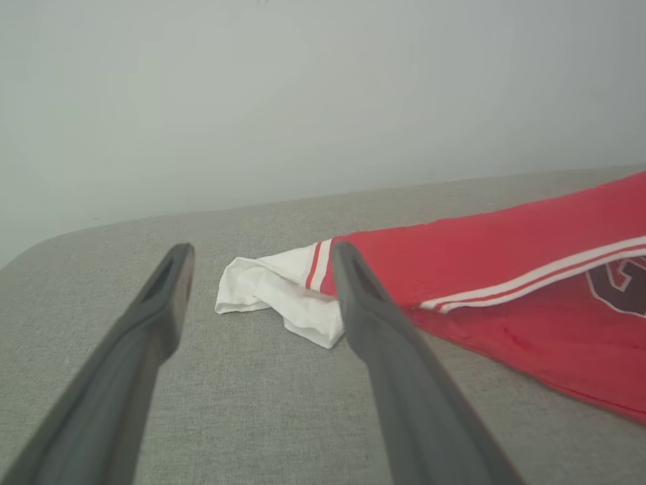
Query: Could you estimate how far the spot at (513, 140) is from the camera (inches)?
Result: 25.3
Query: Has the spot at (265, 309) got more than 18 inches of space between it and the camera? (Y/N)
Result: N
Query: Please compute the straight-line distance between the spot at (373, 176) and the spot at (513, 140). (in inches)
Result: 9.8
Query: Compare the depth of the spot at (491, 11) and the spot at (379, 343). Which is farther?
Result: spot at (491, 11)
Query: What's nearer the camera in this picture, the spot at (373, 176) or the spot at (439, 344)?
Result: spot at (439, 344)
